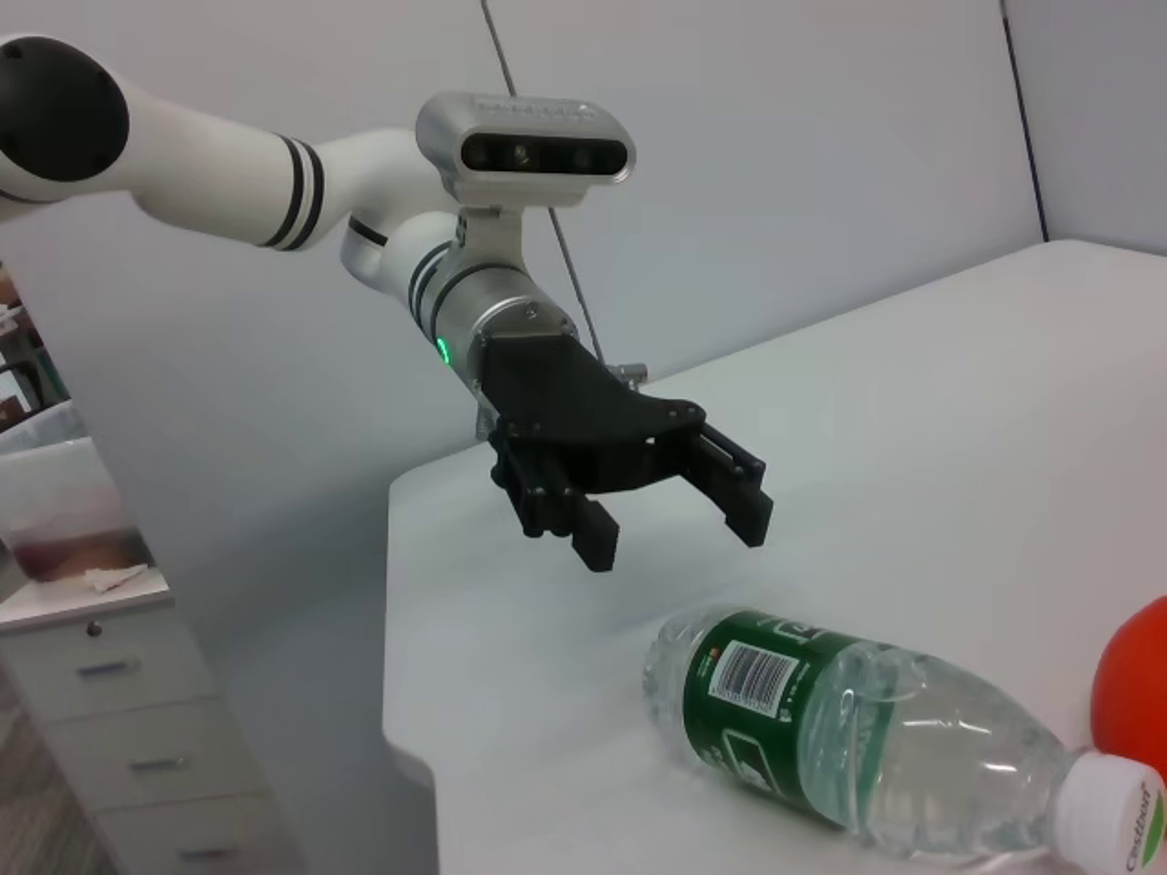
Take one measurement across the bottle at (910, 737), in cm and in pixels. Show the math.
Actual size ~ 6.1 cm
Opposite edges: (866, 838), (945, 661)
Apparent size = sqrt((945 - 866)**2 + (838 - 661)**2) = 194 px
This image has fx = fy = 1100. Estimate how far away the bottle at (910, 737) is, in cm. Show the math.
Distance = focal length * actual size / apparent size = 1100 * 6.1 / 194 = 34.6 cm
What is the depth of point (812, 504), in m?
0.621
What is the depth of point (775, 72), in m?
0.877
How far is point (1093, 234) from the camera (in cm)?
90.0
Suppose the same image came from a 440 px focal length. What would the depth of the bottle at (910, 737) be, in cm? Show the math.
Distance = focal length * actual size / apparent size = 440 * 6.1 / 194 = 13.8 cm
